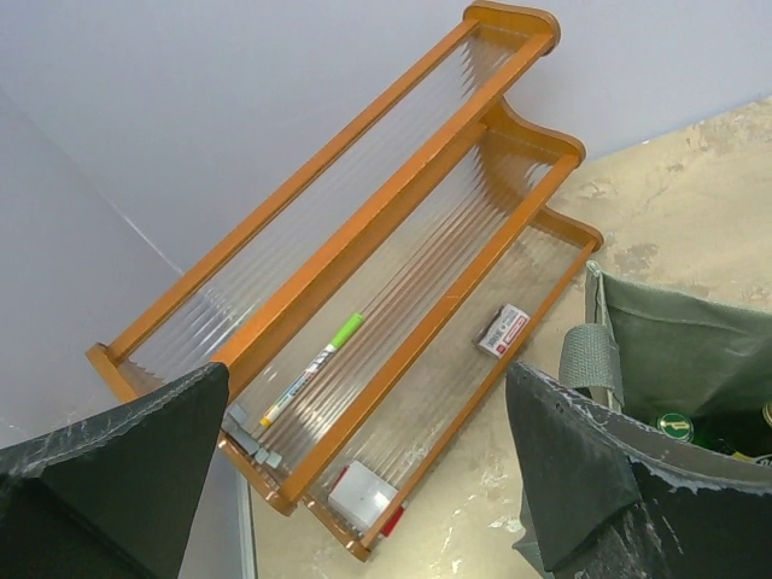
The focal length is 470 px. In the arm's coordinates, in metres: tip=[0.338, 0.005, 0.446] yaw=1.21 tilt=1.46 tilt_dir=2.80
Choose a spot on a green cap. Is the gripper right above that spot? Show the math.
Green cap: pixel (673, 425)
Going straight down, the gripper lands at: (479, 552)
Gap right in the picture ~ 0.162 m
Gap up in the picture ~ 0.052 m
Picture right, in the arm's axes = (cos(yaw), sin(yaw)) = (cos(1.21), sin(1.21)) = (0.353, 0.936)
Picture up, in the arm's axes = (-sin(yaw), cos(yaw)) = (-0.936, 0.353)
Move = gap right * picture right + gap up * picture up = 0.162 * (0.353, 0.936) + 0.052 * (-0.936, 0.353) = (0.009, 0.170) m
New position = tip + move = (0.338, 0.005) + (0.009, 0.170) = (0.347, 0.175) m
Length of the move = sqrt(0.009**2 + 0.170**2) = 0.170 m
Lined up (within 0.02 m)? 0.170 >= 0.02, so no
